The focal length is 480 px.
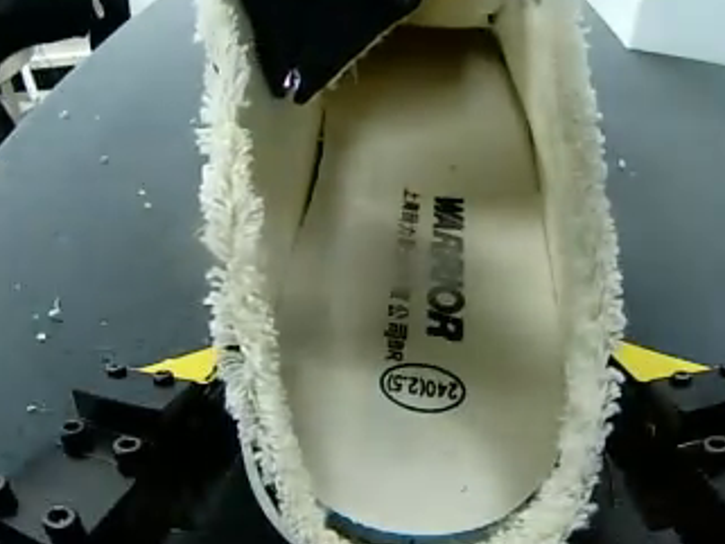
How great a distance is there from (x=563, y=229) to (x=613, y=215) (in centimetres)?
9.7

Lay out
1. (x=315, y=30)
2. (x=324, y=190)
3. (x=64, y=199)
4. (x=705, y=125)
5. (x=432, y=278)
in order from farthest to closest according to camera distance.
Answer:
(x=705, y=125) → (x=64, y=199) → (x=324, y=190) → (x=432, y=278) → (x=315, y=30)

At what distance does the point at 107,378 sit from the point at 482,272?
0.090 m

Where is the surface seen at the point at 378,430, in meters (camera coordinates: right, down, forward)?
(0.002, 0.032, 0.093)

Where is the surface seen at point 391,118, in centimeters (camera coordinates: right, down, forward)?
(0.9, -5.1, 15.4)

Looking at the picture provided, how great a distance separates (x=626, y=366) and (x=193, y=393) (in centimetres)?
8.3

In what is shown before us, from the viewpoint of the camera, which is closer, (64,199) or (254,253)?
(254,253)

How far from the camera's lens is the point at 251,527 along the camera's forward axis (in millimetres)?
102

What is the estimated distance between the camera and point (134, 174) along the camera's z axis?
183mm

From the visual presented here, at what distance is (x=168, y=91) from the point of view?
225 millimetres

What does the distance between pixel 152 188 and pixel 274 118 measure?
0.293 ft

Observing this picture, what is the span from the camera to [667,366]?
8.0 cm

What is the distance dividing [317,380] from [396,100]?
102mm

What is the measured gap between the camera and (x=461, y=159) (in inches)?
5.66

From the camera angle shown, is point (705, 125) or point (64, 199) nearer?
point (64, 199)

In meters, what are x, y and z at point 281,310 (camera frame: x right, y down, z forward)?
(-0.020, 0.010, 0.115)

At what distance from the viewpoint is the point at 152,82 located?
9.15 inches

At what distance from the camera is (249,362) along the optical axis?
0.261 feet

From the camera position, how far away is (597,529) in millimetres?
96

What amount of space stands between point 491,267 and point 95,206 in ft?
0.498

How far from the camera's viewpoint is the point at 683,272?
14.3 centimetres

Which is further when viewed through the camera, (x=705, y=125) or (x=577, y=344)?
(x=705, y=125)

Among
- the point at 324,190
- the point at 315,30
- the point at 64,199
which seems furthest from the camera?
the point at 64,199
